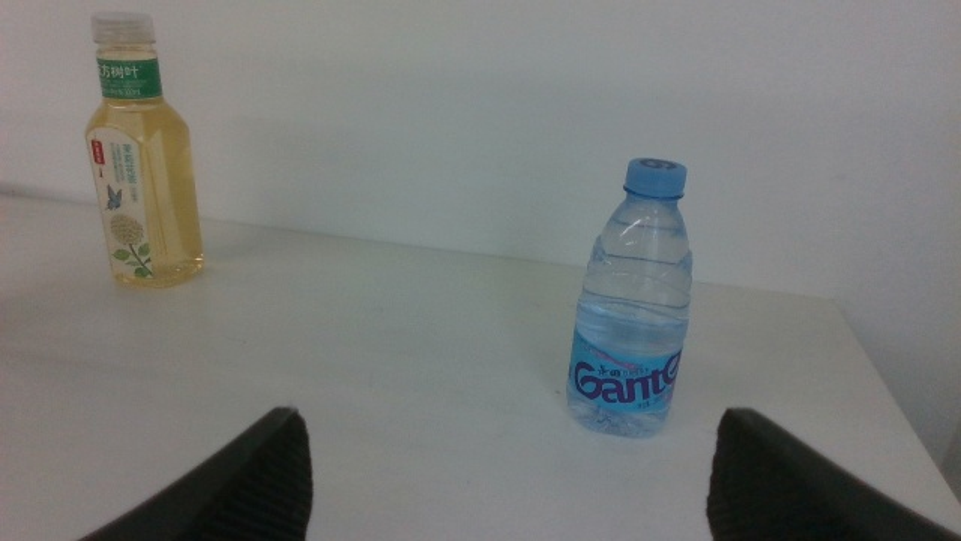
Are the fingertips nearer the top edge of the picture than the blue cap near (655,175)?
No

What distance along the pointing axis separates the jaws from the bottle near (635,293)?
About 9.7 in

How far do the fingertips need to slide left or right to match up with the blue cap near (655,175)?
Right: 3.2 in

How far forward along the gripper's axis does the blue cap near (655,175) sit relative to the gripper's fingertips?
About 9.7 in

